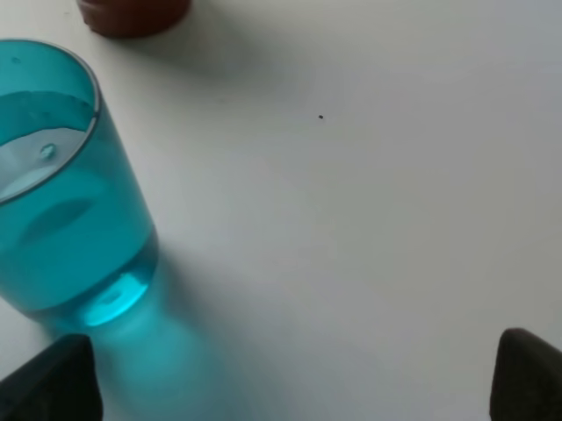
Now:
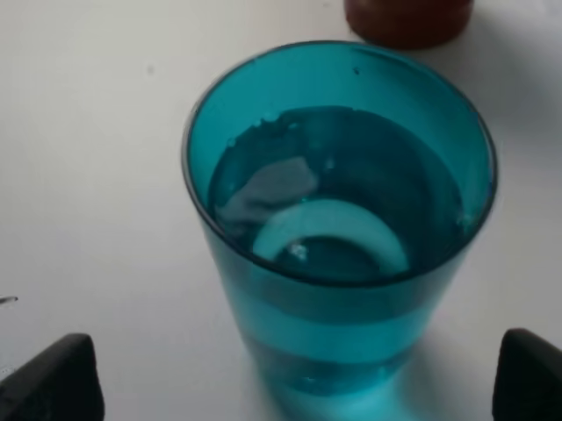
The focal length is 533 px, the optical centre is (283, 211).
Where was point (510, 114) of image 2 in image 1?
[231, 72]
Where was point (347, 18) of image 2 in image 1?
[85, 22]
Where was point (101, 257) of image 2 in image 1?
out of view
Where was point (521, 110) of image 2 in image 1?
[239, 67]
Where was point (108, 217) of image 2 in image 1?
out of view
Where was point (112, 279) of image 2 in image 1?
out of view
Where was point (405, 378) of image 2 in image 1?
[168, 296]
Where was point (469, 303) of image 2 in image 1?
[213, 226]
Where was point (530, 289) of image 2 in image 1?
[258, 202]
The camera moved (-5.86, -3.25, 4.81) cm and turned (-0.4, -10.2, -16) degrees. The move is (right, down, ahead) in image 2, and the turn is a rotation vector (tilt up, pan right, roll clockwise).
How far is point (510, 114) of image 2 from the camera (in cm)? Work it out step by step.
In image 1: (231, 72)
Lens distortion: small
With the camera's turn undone = (231, 72) rotated by (0.4, 10.2, 16) degrees = (366, 72)
Shift in x = 366 - 510 = -144 px
Pixels from centre = 366 - 283 = 83 px
Depth = (focal length * move right - pixels from centre * move ahead) / shift = (533 * (-5.86) - 83 * 4.81) / (-144) = (-3123.38 - 399.23) / (-144) = -3522.61 / (-144) = 24.5 cm
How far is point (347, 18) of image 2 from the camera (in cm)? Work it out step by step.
In image 1: (85, 22)
Lens distortion: small
With the camera's turn undone = (85, 22) rotated by (0.4, 10.2, 16) degrees = (243, -7)
Shift in x = 243 - 347 = -104 px
Pixels from centre = 243 - 283 = -40 px
Depth = (focal length * move right - pixels from centre * move ahead) / shift = (533 * (-5.86) - (-40) * 4.81) / (-104) = (-3123.38 - (-192.4)) / (-104) = -2930.98 / (-104) = 28.2 cm
